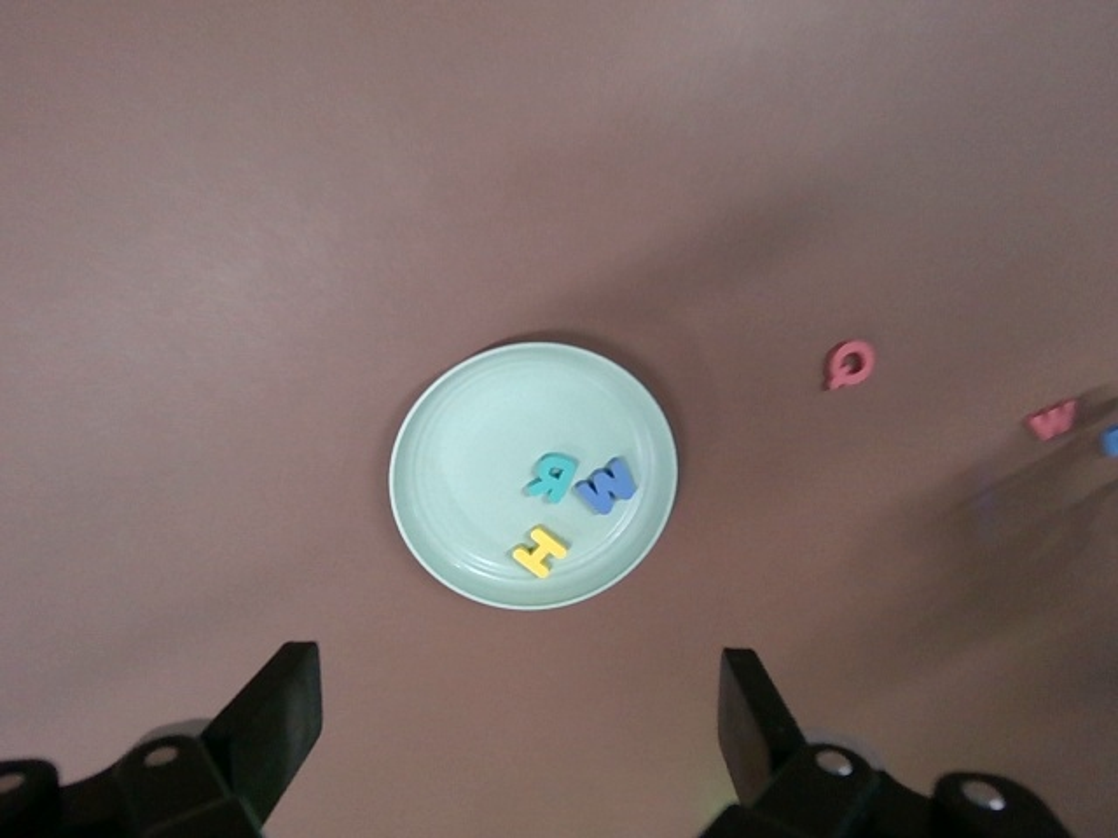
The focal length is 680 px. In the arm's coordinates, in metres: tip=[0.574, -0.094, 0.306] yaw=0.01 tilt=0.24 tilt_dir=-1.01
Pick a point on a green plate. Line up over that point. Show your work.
Green plate: at (517, 402)
Spot straight below the gripper: (490, 388)
Offset right in the picture ≈ 0.019 m
Offset up in the picture ≈ -0.011 m
Picture right, in the arm's axes = (cos(yaw), sin(yaw)) = (cos(0.01), sin(0.01)) = (1.000, 0.010)
Picture up, in the arm's axes = (-sin(yaw), cos(yaw)) = (-0.010, 1.000)
Move = offset right × picture right + offset up × picture up = 0.019 × (1.000, 0.010) + (-0.011) × (-0.010, 1.000) = (0.019, -0.011) m
Goal = tip + move = (0.574, -0.094) + (0.019, -0.011) = (0.593, -0.105) m
Length of the move = √(0.019² + (-0.011)²) = 0.022 m
Lined up already (within 0.02 m)? 0.022 ≥ 0.02, so no
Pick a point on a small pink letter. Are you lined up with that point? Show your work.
Small pink letter: at (851, 358)
Spot straight below the gripper: (490, 388)
Offset right in the picture ≈ 0.266 m
Offset up in the picture ≈ 0.007 m
Picture right, in the arm's axes = (cos(yaw), sin(yaw)) = (cos(0.01), sin(0.01)) = (1.000, 0.010)
Picture up, in the arm's axes = (-sin(yaw), cos(yaw)) = (-0.010, 1.000)
Move = offset right × picture right + offset up × picture up = 0.266 × (1.000, 0.010) + 0.007 × (-0.010, 1.000) = (0.266, 0.010) m
Goal = tip + move = (0.574, -0.094) + (0.266, 0.010) = (0.840, -0.084) m
Length of the move = √(0.266² + 0.010²) = 0.266 m
Lined up (within 0.02 m)? 0.266 ≥ 0.02, so no
